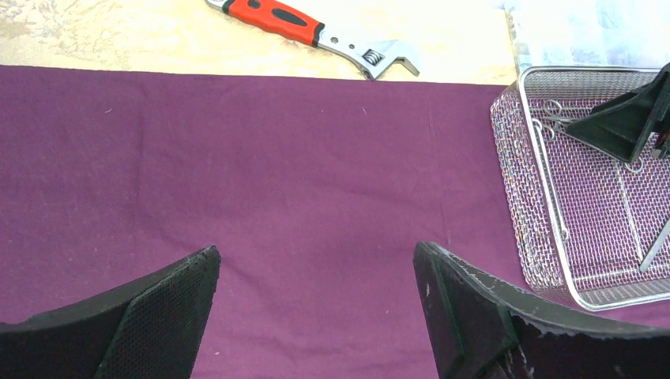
Relative to the fingertips, the closer of the dark-purple cloth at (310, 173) and the red-handled wrench is the dark-purple cloth.
